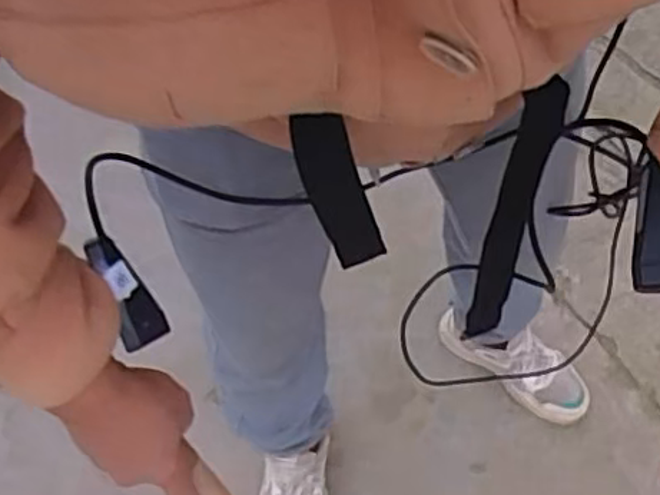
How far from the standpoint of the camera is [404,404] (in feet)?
4.038

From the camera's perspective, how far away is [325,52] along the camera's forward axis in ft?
0.939

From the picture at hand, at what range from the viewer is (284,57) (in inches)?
11.22

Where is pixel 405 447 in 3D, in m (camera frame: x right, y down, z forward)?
(0.111, 0.293, 1.193)

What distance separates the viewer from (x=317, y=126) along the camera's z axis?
0.438 metres

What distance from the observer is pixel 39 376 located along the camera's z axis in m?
0.429

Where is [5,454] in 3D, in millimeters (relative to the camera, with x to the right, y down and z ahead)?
(-474, 302, 1200)

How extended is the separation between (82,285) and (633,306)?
1.042 m

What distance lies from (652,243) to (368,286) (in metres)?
0.911

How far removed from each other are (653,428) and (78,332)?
0.979m

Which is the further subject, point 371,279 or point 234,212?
point 371,279

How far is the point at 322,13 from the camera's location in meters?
0.275

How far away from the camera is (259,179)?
0.621 m

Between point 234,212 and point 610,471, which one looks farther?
point 610,471

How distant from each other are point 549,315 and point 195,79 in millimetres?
1082

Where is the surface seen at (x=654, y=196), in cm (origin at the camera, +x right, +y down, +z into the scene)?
(16.4, -2.6, 40.7)

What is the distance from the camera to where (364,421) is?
122.2 cm

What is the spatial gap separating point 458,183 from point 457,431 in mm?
502

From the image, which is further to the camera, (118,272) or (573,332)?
(573,332)

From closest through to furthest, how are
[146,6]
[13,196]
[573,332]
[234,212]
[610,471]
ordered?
[146,6] < [13,196] < [234,212] < [610,471] < [573,332]

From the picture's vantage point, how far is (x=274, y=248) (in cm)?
72.3

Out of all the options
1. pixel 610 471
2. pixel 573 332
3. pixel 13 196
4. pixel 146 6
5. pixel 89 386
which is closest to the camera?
pixel 146 6
